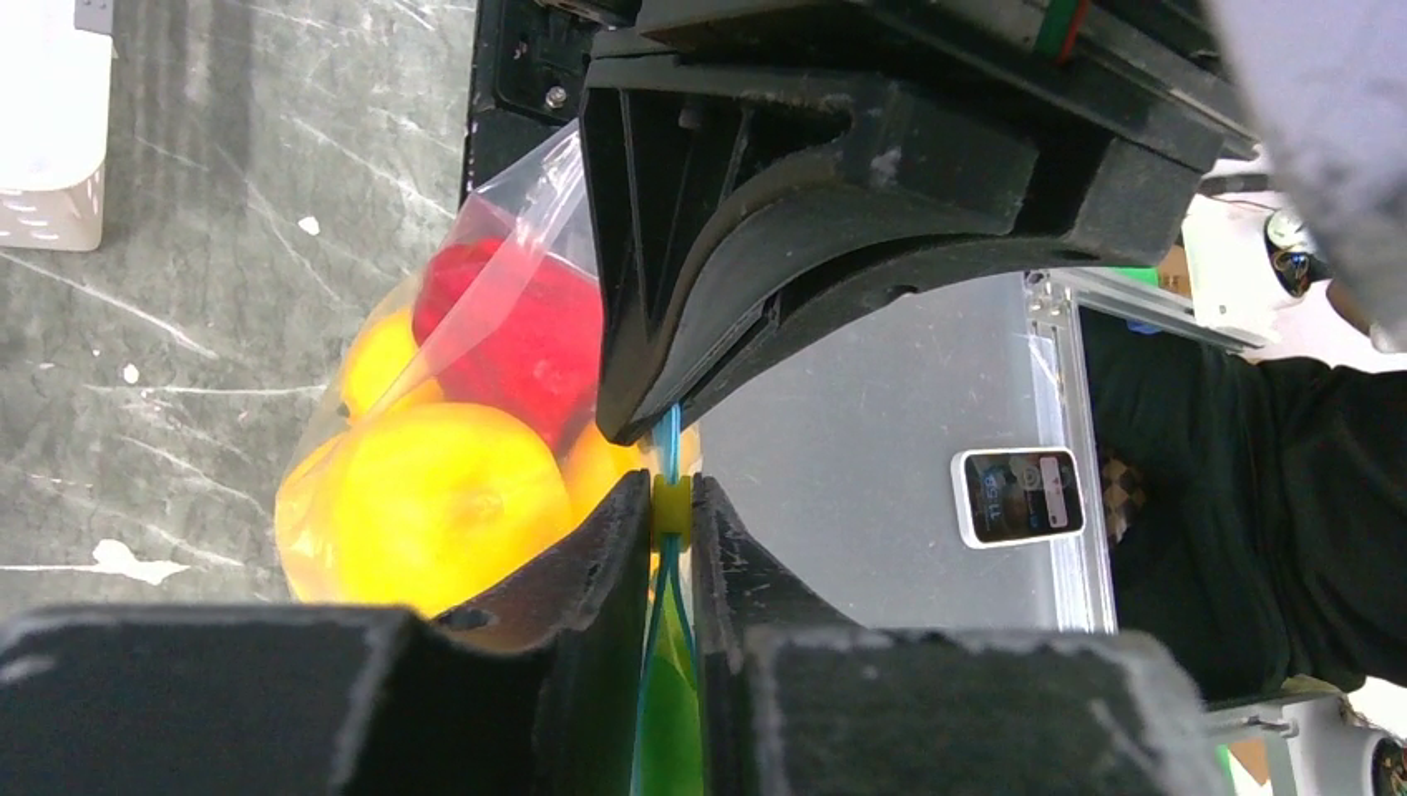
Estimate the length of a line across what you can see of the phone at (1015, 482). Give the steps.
True size ≈ 7.6 cm
Endpoints: (1011, 450), (1025, 543)
Apparent size = √((1025 - 1011)² + (543 - 450)²) = 94 px
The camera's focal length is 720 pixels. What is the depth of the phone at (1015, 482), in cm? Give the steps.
Distance = focal length × true size / apparent size = 720 × 7.6 / 94 = 58.2 cm
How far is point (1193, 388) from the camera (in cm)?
87.2
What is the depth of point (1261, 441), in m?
0.865
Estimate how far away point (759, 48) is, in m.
0.086
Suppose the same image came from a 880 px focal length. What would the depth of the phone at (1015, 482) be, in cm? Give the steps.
Distance = focal length × true size / apparent size = 880 × 7.6 / 94 = 71.1 cm
